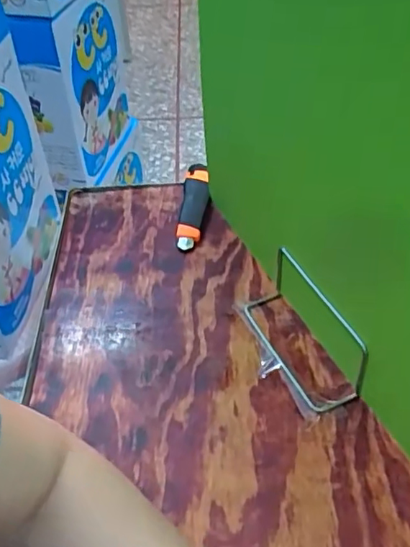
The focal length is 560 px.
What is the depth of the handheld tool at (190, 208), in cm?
73.4
